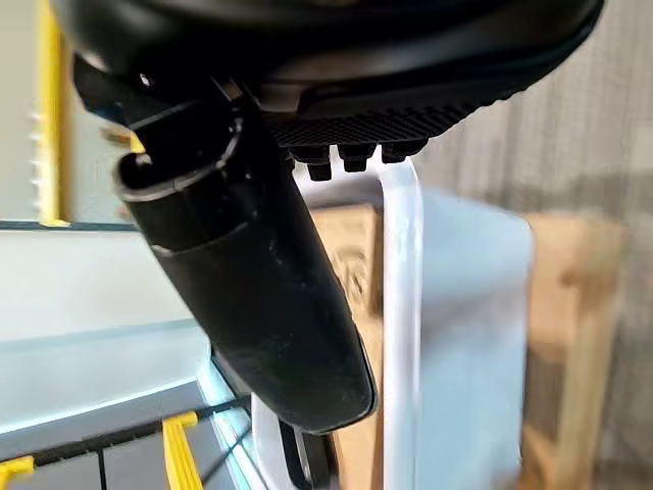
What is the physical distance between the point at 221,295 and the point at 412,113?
0.054 metres

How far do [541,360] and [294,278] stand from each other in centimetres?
50.0

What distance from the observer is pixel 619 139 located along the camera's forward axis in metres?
0.477

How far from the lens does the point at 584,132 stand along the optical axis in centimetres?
51.5

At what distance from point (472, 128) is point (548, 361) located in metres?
0.496

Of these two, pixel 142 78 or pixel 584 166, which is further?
pixel 584 166

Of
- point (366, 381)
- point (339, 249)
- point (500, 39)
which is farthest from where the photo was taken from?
point (339, 249)

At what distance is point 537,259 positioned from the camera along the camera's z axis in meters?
0.427

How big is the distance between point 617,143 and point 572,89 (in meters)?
0.122

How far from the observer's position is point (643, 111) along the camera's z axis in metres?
0.451

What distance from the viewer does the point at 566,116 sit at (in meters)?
0.534

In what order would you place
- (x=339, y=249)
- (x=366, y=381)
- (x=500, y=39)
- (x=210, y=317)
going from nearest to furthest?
(x=500, y=39) < (x=210, y=317) < (x=366, y=381) < (x=339, y=249)

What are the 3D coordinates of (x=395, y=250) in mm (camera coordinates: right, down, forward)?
(62, -3, 269)

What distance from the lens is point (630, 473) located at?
1.544 feet

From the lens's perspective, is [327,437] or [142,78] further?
[327,437]

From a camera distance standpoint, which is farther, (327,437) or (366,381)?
(327,437)

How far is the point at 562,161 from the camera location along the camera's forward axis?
21.37 inches

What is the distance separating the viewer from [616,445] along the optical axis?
48.7 centimetres

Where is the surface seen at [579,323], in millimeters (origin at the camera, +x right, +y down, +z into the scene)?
(351, 96, 422)

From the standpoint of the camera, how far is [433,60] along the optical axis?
47mm

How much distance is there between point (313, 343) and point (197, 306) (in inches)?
1.09

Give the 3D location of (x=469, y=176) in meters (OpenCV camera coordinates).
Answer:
(0.325, -0.174, 0.688)

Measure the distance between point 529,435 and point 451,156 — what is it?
0.566 meters
